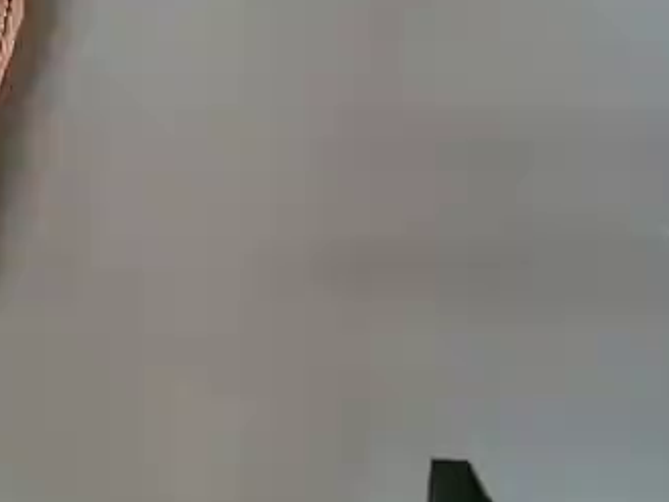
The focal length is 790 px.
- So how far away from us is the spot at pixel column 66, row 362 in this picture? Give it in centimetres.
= 66.7
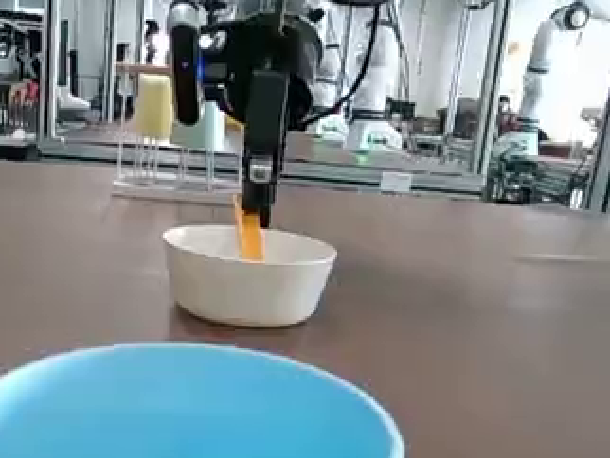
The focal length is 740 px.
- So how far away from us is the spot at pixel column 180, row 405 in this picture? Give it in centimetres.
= 15.8
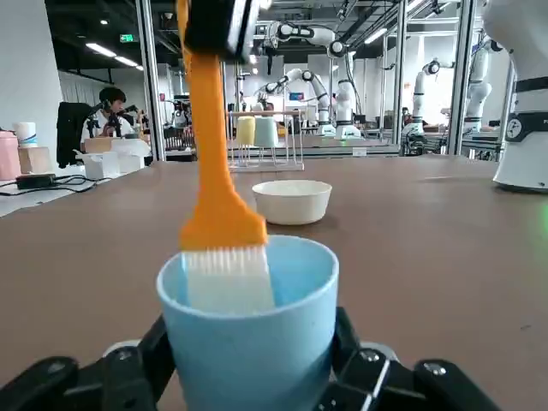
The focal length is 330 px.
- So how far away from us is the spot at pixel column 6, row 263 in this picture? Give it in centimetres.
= 36.2
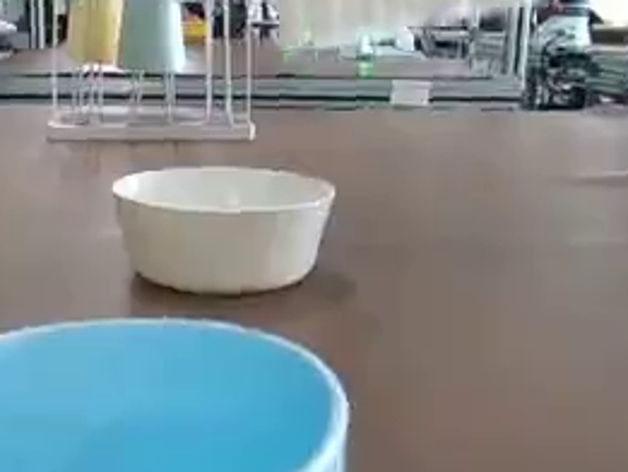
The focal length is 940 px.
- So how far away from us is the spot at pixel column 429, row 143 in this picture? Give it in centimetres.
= 101.1
